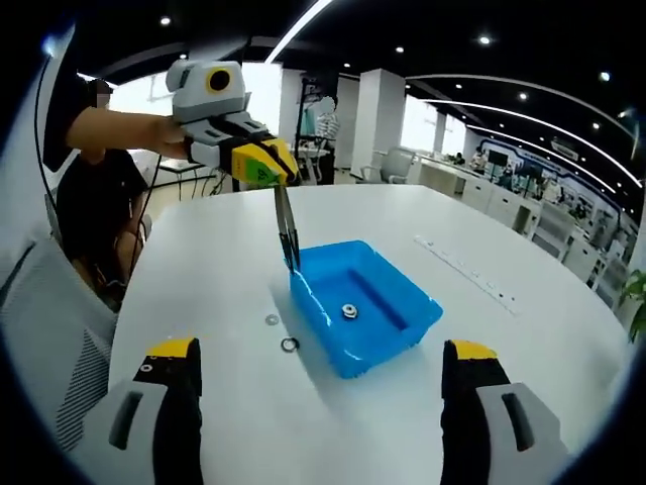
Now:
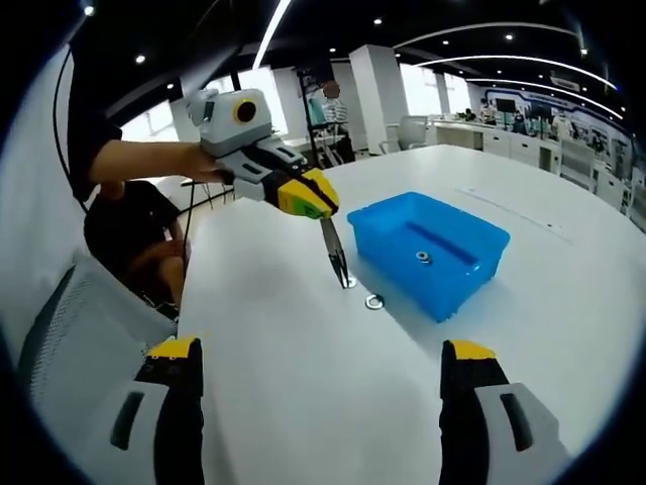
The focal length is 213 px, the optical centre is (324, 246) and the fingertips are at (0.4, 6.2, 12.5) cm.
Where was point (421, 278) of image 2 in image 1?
[339, 333]
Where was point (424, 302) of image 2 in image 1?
[335, 357]
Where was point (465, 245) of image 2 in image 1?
[399, 307]
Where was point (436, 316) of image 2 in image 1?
[343, 373]
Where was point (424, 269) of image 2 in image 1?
[346, 324]
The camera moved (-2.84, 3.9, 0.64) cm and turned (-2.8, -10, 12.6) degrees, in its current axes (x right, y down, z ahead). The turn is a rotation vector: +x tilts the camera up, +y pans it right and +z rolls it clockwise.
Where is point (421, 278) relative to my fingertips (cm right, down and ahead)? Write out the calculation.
In image 1: (339, 333)
Lens distortion: too large to triangulate
Estimated depth: about 17.0 cm
Right of the camera: about 8.4 cm
Down from the camera: about 2.8 cm
Offset = (right, down, depth) - fingertips = (8.4, 2.8, 17.0) - (0.4, 6.2, 12.5) = (8.0, -3.4, 4.5) cm
Between the fingers? no
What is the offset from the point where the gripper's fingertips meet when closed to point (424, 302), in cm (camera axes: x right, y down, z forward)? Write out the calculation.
In image 1: (335, 357)
Lens distortion: too large to triangulate
Estimated depth: about 17.7 cm
Right of the camera: about 9.3 cm
Down from the camera: about 5.2 cm
Offset = (right, down, depth) - fingertips = (9.3, 5.2, 17.7) - (0.4, 6.2, 12.5) = (8.9, -1.0, 5.2) cm
Between the fingers? no
